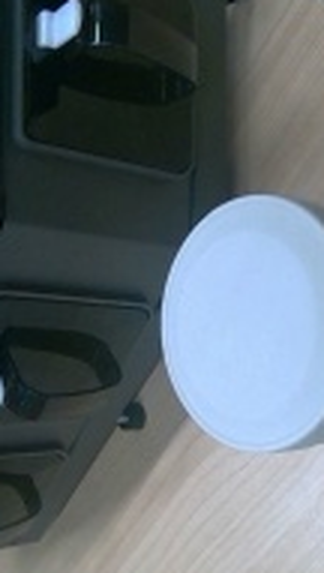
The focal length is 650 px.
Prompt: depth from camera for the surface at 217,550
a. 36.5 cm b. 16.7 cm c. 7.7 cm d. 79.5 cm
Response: a. 36.5 cm

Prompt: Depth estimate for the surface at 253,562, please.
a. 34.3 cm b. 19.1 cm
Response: a. 34.3 cm

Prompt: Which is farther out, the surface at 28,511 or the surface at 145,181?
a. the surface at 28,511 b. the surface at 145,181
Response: a. the surface at 28,511

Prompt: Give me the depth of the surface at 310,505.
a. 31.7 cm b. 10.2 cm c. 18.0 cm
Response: a. 31.7 cm

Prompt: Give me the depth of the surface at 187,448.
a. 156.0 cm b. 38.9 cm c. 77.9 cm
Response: b. 38.9 cm

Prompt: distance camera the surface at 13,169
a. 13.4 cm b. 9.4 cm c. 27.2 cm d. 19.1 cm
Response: c. 27.2 cm

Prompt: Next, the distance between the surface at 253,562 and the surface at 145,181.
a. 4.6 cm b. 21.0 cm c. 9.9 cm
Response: b. 21.0 cm

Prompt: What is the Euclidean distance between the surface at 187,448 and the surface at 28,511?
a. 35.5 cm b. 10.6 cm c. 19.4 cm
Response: b. 10.6 cm

